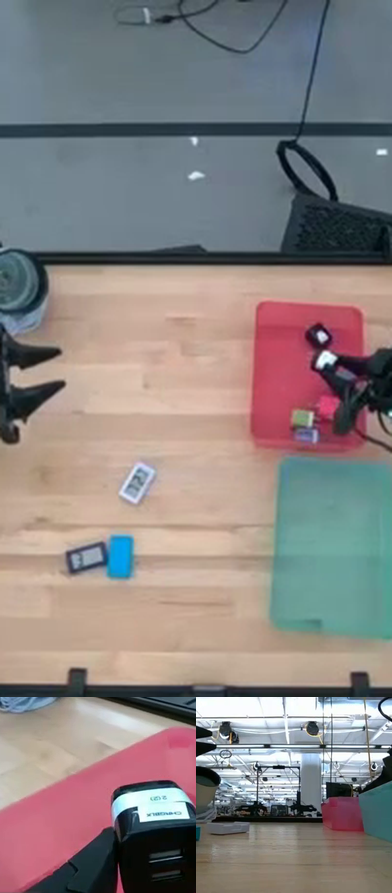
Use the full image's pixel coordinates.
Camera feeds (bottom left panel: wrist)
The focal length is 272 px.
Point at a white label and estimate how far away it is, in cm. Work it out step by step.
Position in the image: (164, 812)
Endpoints: (138, 813), (187, 809)
Size in the image = √((187 − 138)² + (813 − 809)²) = 49 px
Real size ≈ 1.7 cm
Depth = focal length × real size ÷ size in the image = 272 × 1.7 ÷ 49 = 9.4 cm
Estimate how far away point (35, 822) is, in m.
0.202
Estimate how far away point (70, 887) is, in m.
0.061
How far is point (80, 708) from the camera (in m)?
0.512
